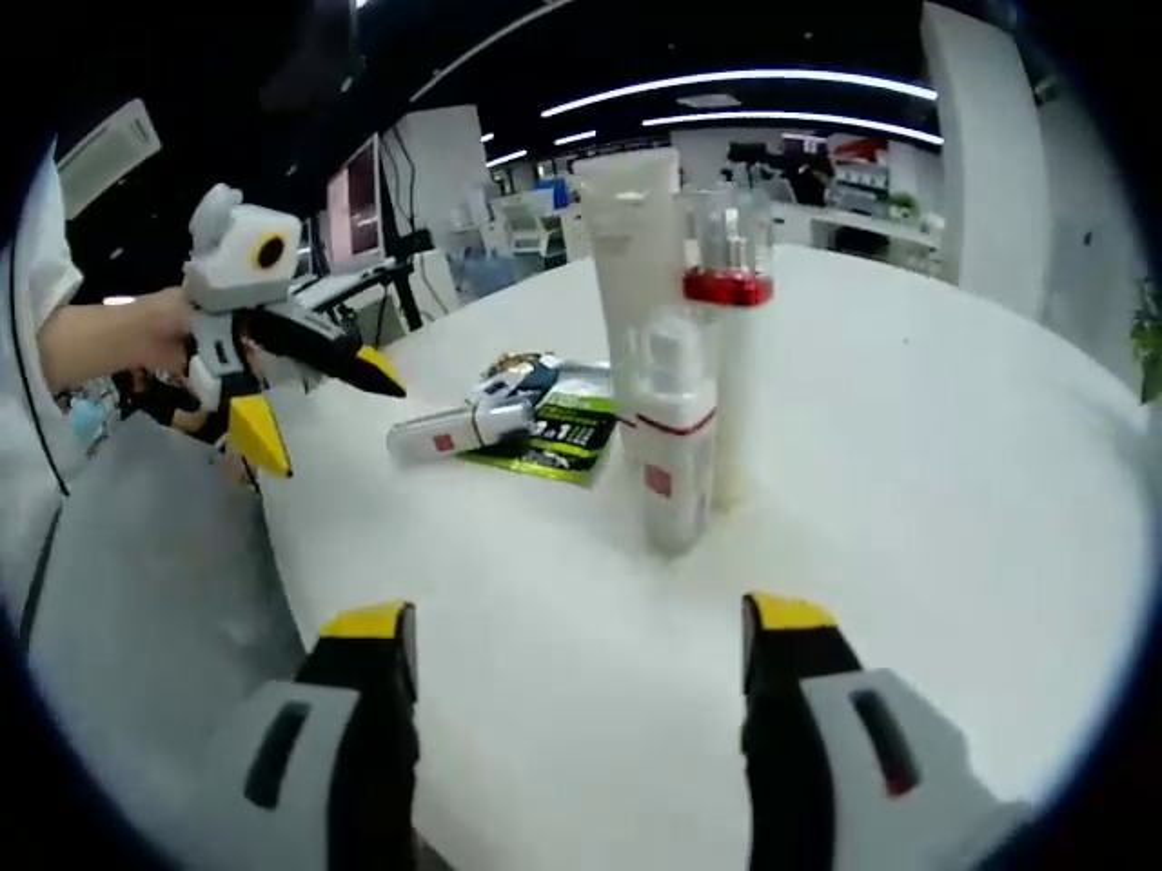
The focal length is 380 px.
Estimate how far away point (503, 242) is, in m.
3.312
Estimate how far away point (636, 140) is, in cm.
427.9
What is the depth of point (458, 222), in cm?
371.9
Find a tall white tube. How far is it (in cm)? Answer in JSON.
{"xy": [630, 207], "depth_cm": 15.5}
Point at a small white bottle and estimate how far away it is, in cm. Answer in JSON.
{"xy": [676, 398], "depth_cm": 13.9}
